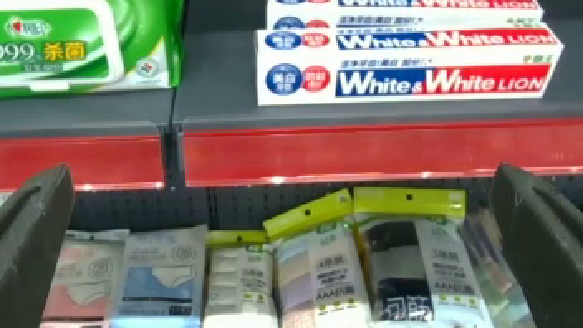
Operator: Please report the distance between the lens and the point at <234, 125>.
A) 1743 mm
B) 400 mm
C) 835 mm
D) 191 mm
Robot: B) 400 mm
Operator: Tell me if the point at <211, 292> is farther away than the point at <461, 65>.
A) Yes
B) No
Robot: A) Yes
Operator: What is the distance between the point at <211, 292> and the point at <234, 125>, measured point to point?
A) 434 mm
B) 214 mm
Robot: A) 434 mm
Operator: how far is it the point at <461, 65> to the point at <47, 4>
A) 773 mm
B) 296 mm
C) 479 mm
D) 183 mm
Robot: B) 296 mm
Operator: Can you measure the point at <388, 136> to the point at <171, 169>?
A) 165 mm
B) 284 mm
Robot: A) 165 mm
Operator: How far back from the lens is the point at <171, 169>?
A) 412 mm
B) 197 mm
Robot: A) 412 mm
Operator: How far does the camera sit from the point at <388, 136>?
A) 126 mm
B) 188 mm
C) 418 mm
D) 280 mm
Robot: C) 418 mm
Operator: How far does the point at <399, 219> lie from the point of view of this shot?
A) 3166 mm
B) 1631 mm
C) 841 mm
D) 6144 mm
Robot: C) 841 mm
